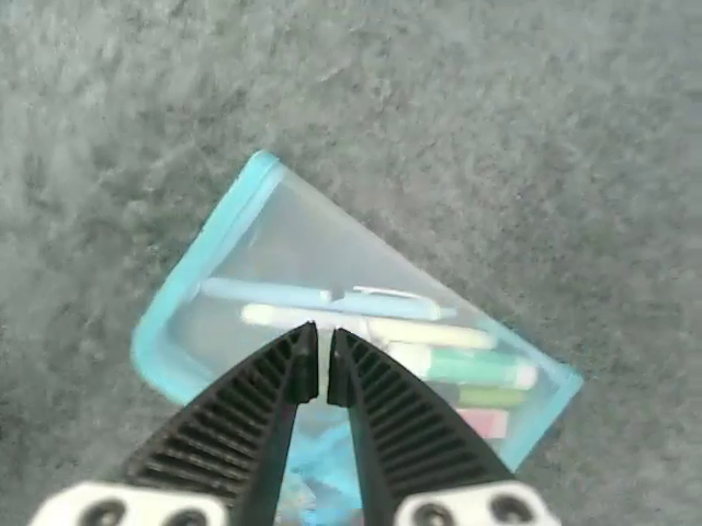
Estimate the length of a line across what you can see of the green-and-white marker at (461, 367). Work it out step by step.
Actual size ≈ 1.8 cm
Opposite edges: (460, 384), (463, 351)
Apparent size = √((463 − 460)² + (384 − 351)²) = 33 px
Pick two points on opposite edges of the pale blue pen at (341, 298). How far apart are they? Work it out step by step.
Actual size ≈ 13.9 cm
Opposite edges: (200, 285), (450, 308)
Apparent size = √((450 − 200)² + (308 − 285)²) = 251 px
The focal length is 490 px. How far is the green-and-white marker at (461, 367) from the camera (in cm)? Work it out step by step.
Depth = focal length × actual size ÷ apparent size = 490 × 1.8 ÷ 33 = 26.7 cm
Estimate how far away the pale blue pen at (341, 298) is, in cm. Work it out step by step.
Depth = focal length × actual size ÷ apparent size = 490 × 13.9 ÷ 251 = 27.1 cm
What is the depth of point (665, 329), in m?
0.299
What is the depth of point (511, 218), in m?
0.286
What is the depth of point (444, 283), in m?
0.284
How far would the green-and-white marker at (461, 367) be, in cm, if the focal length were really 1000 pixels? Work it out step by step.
Depth = focal length × actual size ÷ apparent size = 1000 × 1.8 ÷ 33 = 54.5 cm
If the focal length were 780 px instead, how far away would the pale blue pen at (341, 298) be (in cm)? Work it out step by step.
Depth = focal length × actual size ÷ apparent size = 780 × 13.9 ÷ 251 = 43.2 cm
